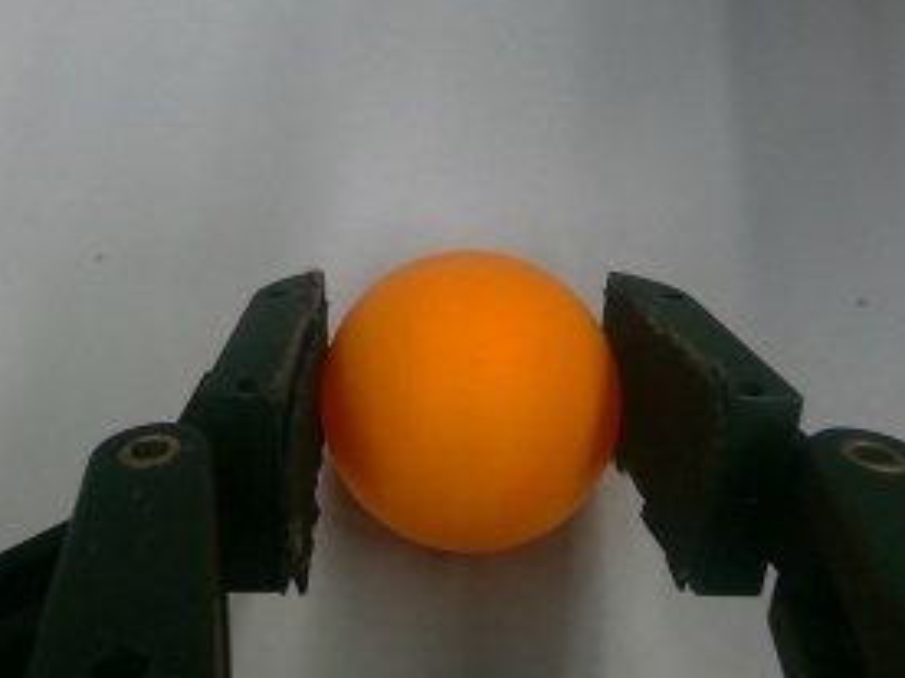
- Not the length, the width: how wide is the orange ball @ <467, 397> (m)? Reply in plain English.
- To grasp the orange ball @ <467, 397>, the gripper must open about 0.033 m.
- Estimate the camera's range to the orange ball @ <467, 397>. (Unit: m) Reply in plain English.
- The orange ball @ <467, 397> lies at roughly 0.069 m from the camera.
